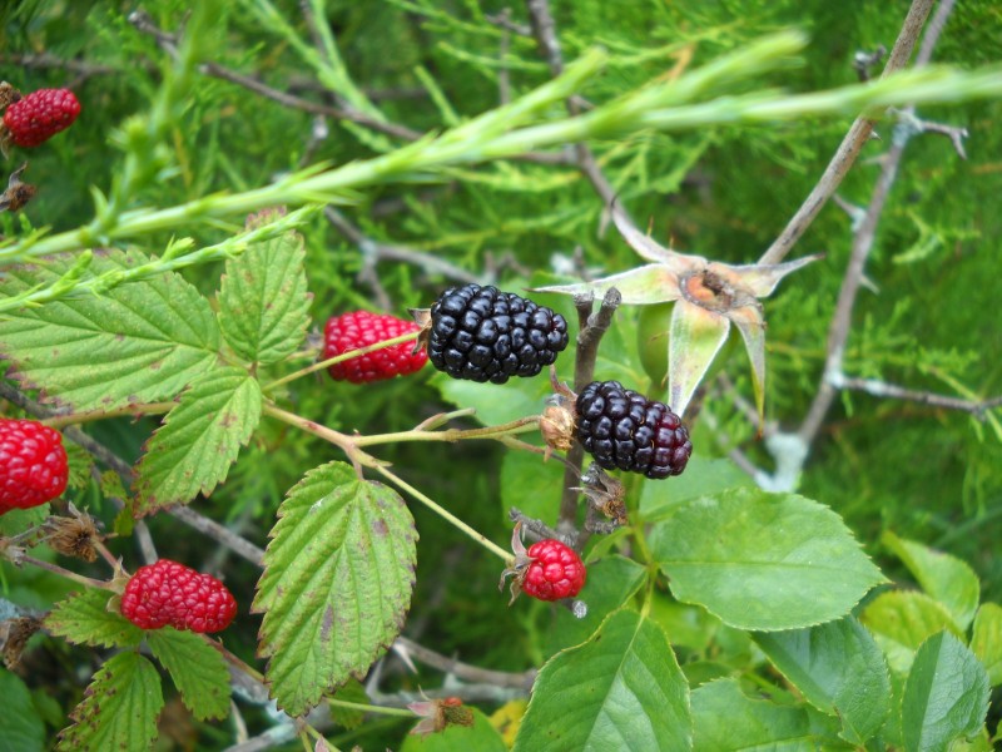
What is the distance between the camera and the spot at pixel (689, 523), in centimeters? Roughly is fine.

24 centimeters

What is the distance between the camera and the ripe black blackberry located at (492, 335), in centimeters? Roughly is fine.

21 centimeters

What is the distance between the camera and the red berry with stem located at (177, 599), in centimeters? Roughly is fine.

21 centimeters

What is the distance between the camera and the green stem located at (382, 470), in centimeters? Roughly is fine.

22 centimeters

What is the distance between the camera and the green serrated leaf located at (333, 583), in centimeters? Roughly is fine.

22 centimeters

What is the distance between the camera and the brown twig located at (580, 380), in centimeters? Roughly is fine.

22 centimeters

